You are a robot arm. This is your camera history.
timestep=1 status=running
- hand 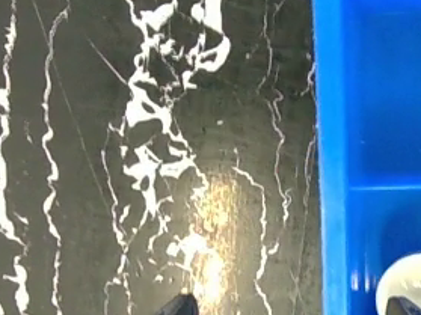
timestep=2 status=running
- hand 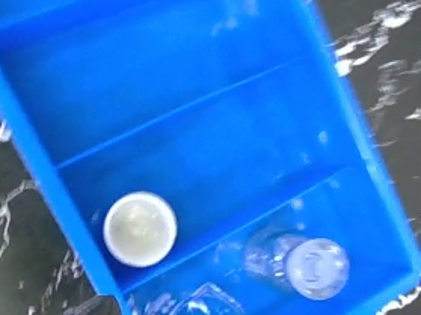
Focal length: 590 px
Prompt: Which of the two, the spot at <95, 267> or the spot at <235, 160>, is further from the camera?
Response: The spot at <235, 160>.

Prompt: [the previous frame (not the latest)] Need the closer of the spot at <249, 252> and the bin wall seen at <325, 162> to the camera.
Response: The bin wall seen at <325, 162>.

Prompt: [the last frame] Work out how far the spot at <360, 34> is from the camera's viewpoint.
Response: 492 mm.

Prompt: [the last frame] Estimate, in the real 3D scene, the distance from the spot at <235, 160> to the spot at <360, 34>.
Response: 156 mm.

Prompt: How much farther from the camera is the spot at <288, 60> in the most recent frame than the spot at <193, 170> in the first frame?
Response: 75 mm.

